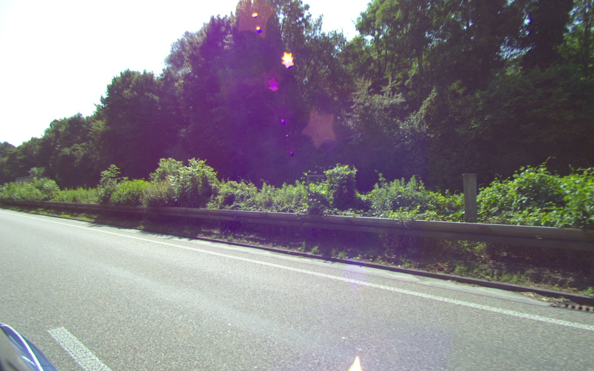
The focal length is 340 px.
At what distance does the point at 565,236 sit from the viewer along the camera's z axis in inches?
192

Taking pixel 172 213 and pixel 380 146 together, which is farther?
pixel 380 146

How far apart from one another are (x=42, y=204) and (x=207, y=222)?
67.3ft

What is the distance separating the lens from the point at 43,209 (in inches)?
1019

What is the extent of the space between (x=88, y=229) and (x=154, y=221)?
8.22ft

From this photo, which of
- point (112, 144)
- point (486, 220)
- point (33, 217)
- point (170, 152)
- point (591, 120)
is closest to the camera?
point (486, 220)

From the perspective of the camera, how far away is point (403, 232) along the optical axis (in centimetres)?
640

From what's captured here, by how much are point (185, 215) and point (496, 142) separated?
1872 centimetres

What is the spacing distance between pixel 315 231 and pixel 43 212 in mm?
23347

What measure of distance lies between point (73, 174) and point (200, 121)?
154 ft

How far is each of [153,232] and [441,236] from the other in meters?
9.67

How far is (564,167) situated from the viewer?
713 inches

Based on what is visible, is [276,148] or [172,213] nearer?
[172,213]

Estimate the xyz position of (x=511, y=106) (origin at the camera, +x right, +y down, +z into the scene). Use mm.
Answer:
(11539, -4150, 18069)

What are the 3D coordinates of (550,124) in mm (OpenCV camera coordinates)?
(13224, -3067, 17493)

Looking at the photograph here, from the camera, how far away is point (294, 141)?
31.8 m

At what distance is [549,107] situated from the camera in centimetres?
1732

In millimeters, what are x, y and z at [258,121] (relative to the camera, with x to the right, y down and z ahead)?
(-4064, -6552, 35533)

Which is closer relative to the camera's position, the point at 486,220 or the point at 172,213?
the point at 486,220

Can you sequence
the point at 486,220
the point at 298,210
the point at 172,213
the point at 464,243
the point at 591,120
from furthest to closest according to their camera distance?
the point at 591,120
the point at 172,213
the point at 298,210
the point at 486,220
the point at 464,243

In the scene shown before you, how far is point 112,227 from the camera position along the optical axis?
13906 mm

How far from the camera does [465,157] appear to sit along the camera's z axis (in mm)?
20605

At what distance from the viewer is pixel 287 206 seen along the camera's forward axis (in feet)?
30.3
